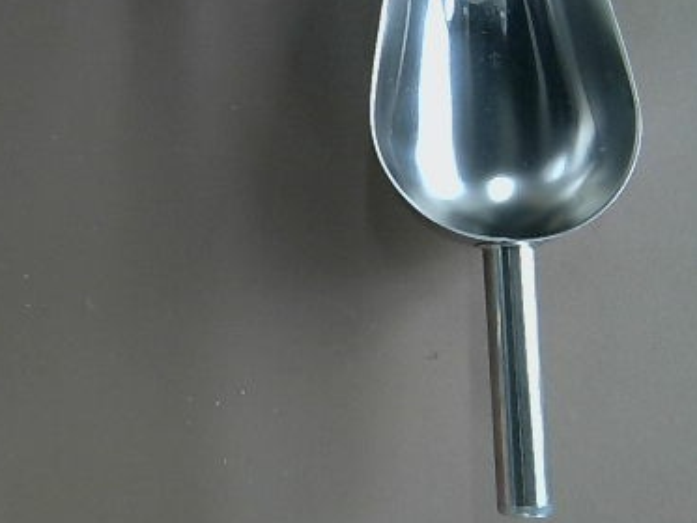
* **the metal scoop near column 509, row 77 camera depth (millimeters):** 335
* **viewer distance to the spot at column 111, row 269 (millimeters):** 348
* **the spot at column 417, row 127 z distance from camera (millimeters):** 331
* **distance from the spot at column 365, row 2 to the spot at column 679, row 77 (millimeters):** 131
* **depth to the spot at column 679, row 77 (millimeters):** 362
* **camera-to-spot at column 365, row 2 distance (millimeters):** 355
